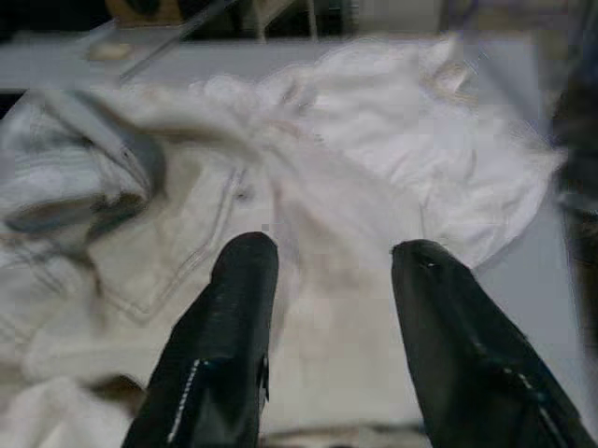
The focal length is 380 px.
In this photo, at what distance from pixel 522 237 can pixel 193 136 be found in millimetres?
281

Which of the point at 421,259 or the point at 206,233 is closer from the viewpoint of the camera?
the point at 421,259

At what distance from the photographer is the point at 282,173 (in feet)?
1.026

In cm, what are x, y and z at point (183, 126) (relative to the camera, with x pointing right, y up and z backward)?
(-8.7, 7.2, -27.4)

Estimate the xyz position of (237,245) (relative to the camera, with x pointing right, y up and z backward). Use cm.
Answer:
(-1.6, -0.5, -9.2)

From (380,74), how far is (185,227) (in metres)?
0.341

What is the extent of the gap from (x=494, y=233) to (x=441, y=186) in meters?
0.073

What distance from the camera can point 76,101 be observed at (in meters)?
0.269

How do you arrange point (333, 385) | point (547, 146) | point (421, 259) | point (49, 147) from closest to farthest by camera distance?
point (421, 259)
point (333, 385)
point (49, 147)
point (547, 146)

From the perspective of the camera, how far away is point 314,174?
324 millimetres

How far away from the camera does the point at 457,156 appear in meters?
0.407

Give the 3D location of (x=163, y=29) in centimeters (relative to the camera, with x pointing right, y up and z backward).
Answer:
(-33.9, 47.3, -90.8)

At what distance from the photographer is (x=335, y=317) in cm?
21.6

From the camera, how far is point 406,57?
0.498 metres

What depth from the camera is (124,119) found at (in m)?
0.274

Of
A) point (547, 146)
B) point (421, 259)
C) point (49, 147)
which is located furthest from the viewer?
point (547, 146)

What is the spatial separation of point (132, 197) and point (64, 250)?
7.6cm

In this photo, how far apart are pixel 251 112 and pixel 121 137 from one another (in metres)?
0.197

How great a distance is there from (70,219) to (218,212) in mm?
107

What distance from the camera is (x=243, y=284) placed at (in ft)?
0.243

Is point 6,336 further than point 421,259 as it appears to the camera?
Yes

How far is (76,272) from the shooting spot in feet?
1.005

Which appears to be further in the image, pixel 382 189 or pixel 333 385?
pixel 382 189
